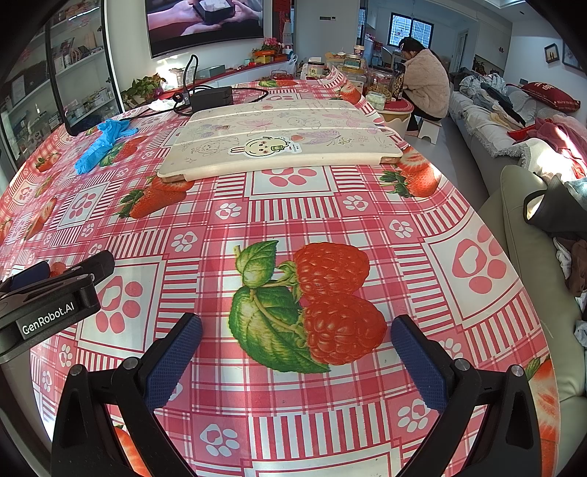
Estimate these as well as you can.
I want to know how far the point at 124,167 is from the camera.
21.0 centimetres
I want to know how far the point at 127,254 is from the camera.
13.4 centimetres
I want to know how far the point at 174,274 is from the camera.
12.6 centimetres
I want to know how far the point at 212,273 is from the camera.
12.8 centimetres
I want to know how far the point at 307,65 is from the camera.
100.6 centimetres
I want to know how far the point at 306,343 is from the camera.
10.6 centimetres
